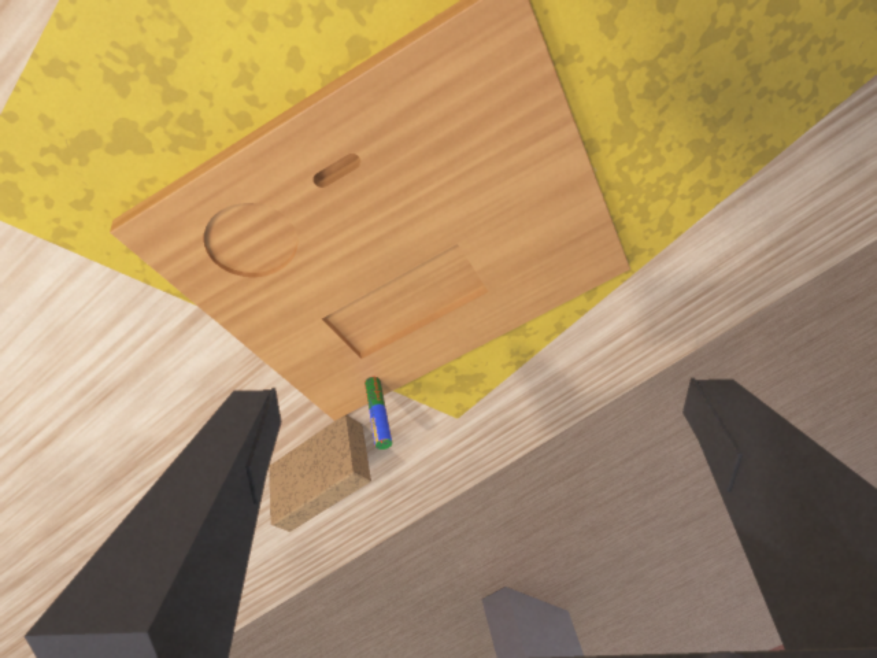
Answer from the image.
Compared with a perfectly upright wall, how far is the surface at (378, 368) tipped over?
about 90°
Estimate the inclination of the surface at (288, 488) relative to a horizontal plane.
about 90°
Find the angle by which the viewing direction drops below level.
about 44°
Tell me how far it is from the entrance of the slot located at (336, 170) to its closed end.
about 0.3 inches
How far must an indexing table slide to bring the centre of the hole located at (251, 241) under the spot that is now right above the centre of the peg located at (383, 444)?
about 4.4 inches
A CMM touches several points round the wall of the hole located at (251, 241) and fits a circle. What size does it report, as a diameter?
about 1.5 inches
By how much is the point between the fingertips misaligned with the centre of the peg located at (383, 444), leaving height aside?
about 6.8 inches
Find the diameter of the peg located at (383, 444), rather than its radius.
about 0.4 inches
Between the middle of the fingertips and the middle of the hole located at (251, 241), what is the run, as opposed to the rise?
about 3.6 inches
